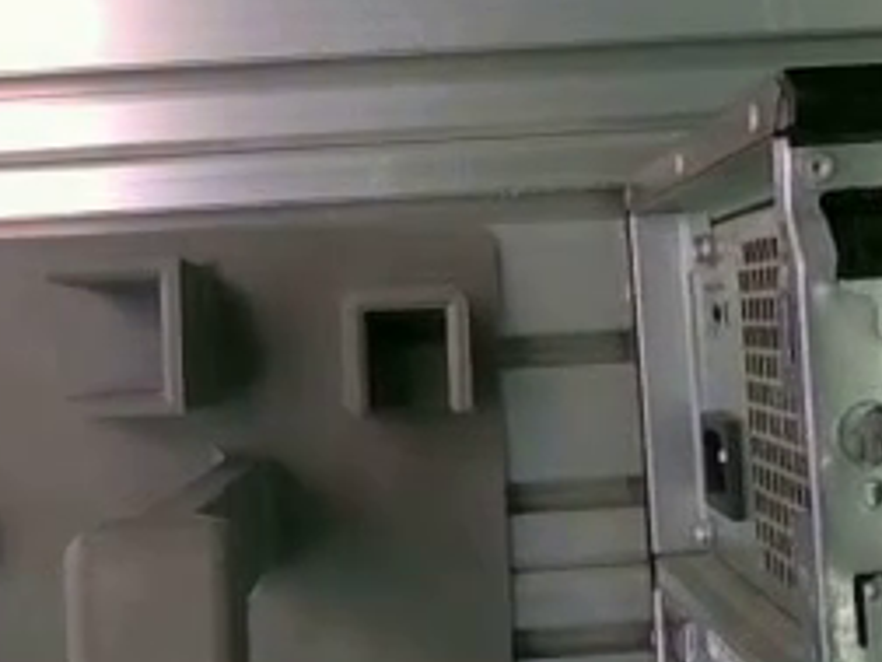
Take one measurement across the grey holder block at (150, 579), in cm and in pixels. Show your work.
Actual size ≈ 3.3 cm
Endpoints: (64, 579), (257, 579)
Size in the image = 257 - 64 = 193 px
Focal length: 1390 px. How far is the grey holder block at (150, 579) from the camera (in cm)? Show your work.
Distance from the camera = focal length × actual size / size in the image = 1390 × 3.3 / 193 = 23.8 cm
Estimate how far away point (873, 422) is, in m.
0.21
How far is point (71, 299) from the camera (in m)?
0.37
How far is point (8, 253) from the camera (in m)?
0.37
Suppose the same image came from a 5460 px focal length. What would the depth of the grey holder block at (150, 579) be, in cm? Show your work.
Distance from the camera = focal length × actual size / size in the image = 5460 × 3.3 / 193 = 93.4 cm
